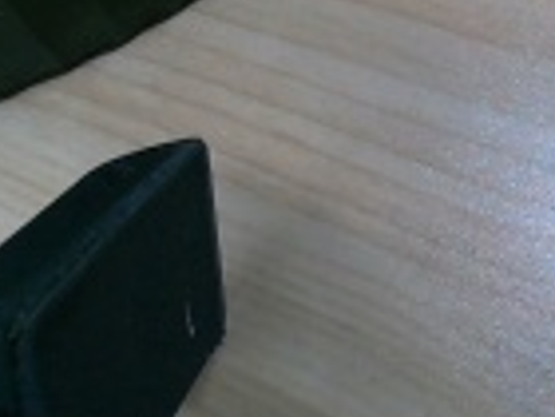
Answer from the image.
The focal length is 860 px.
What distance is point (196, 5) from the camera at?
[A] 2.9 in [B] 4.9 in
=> B
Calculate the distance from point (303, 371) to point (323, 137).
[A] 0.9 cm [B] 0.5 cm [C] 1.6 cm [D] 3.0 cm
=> D
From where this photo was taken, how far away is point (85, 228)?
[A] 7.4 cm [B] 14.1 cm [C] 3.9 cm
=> A
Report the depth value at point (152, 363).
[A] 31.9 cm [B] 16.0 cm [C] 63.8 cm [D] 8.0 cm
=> D
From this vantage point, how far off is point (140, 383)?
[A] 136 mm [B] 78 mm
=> B
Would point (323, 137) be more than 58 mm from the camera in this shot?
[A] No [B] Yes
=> B
